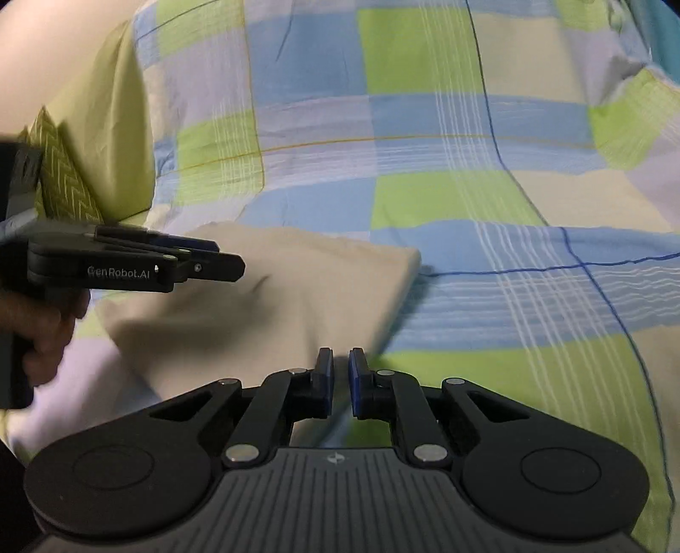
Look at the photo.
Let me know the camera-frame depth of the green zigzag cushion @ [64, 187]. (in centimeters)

57.6 centimeters

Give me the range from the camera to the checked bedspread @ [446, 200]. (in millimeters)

336 millimeters

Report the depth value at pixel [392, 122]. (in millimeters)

450 millimeters

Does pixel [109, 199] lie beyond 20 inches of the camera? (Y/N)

Y

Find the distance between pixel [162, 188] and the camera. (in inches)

21.1 inches

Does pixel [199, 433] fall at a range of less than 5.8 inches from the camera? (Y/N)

Y

